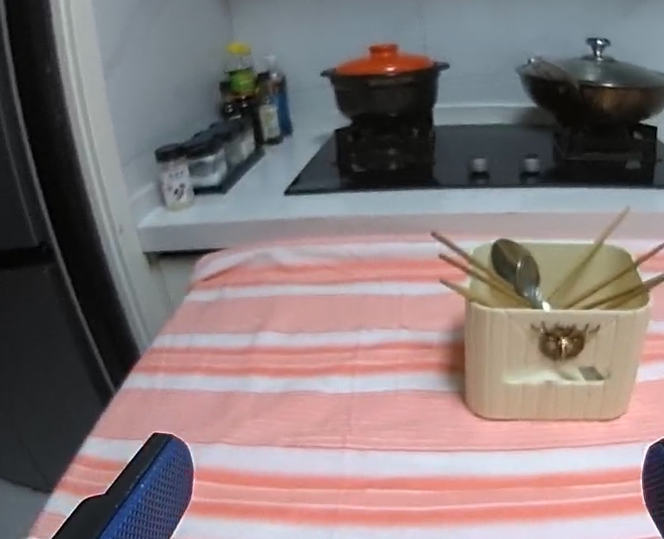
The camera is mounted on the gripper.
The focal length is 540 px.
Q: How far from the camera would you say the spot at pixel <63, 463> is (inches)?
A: 48.3
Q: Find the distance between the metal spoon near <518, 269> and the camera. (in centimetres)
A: 50.4
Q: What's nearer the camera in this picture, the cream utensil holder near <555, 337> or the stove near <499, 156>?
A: cream utensil holder
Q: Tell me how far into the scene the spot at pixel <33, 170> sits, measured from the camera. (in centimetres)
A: 80.3
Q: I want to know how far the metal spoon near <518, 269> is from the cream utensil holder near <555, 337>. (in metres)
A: 0.111
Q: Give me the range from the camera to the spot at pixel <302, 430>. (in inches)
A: 19.4
